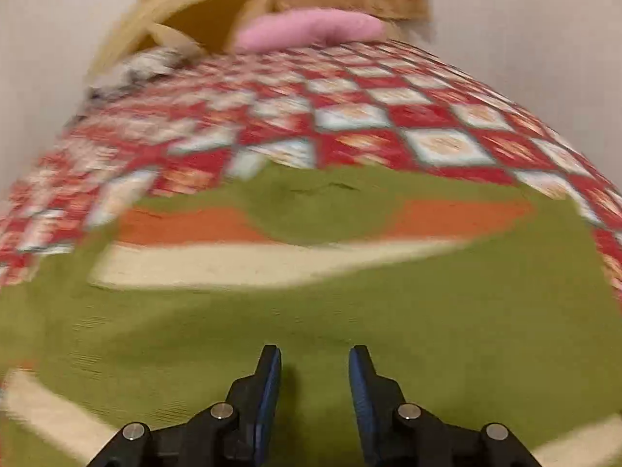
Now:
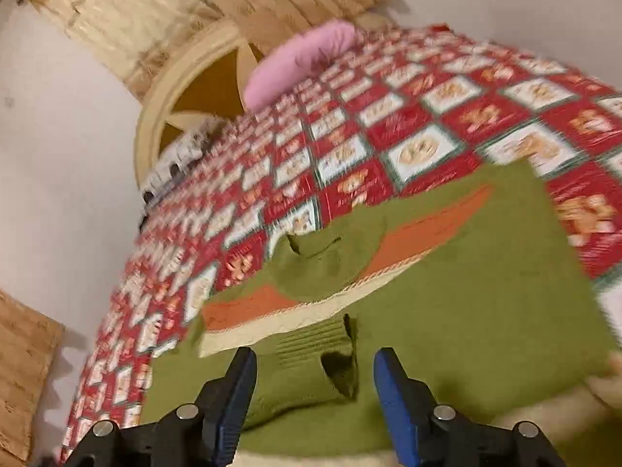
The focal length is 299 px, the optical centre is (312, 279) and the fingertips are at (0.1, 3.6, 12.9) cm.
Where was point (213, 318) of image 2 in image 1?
[132, 227]
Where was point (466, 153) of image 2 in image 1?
[498, 169]
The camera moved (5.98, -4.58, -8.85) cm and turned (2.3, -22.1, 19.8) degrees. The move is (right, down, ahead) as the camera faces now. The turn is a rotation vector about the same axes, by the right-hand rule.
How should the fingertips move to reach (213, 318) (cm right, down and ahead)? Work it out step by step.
Same point in image 1: (132, 227)
Lens distortion: too large to triangulate
Depth ≈ 35.8 cm
Right of the camera ≈ -12.4 cm
Down from the camera ≈ 4.8 cm
From the fingertips = (right, down, depth) − fingertips = (-12.4, 4.8, 35.8) − (0.1, 3.6, 12.9) = (-12.5, 1.2, 22.9) cm
If I closed now, would that point be between the fingertips? no
